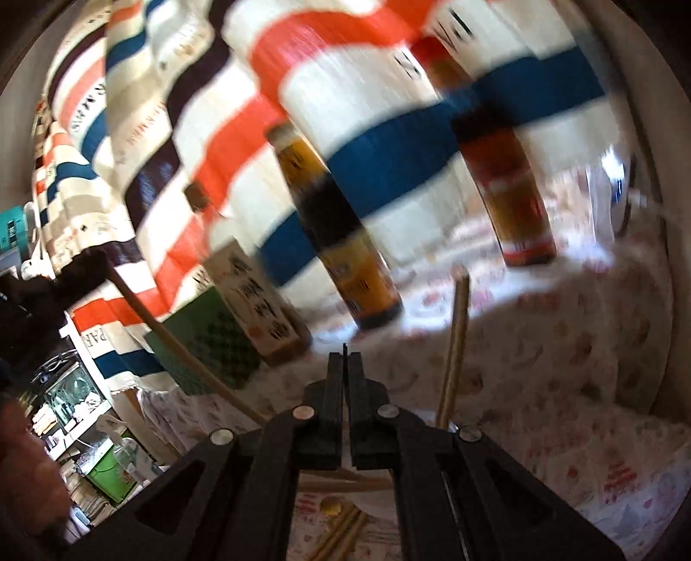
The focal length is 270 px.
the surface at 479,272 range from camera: 26 cm
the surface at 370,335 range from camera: 27 cm
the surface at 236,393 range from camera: 34 cm
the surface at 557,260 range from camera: 19 cm
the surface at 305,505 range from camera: 25 cm
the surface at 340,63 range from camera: 15 cm
